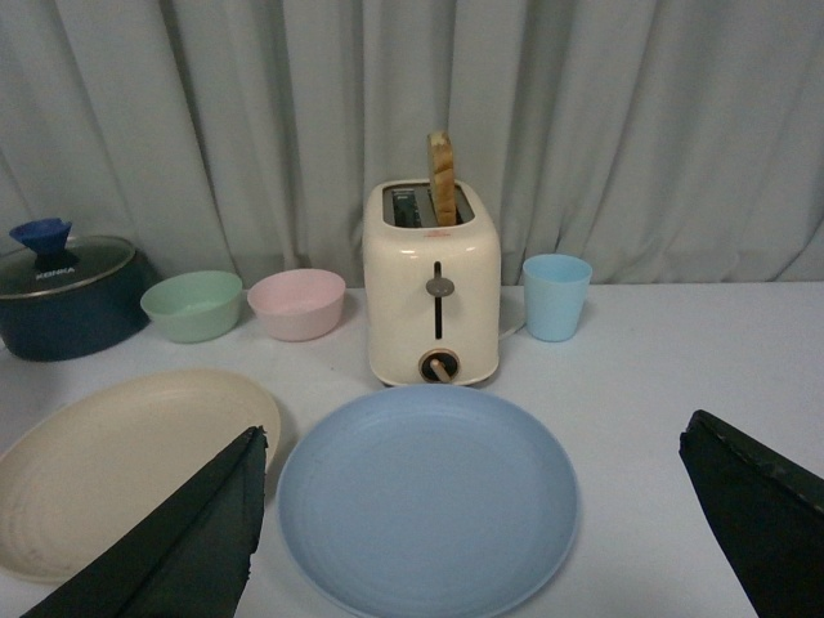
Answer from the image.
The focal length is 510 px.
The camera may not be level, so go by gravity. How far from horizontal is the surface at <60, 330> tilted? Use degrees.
85°.
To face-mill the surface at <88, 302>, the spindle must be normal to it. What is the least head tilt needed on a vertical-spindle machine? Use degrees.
87°.
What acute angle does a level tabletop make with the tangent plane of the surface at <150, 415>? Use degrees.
6°.
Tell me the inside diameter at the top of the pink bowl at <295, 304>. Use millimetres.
114 mm.
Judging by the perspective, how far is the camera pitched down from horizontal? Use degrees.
30°.
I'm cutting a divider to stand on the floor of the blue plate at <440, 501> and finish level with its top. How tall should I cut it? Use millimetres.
23 mm.
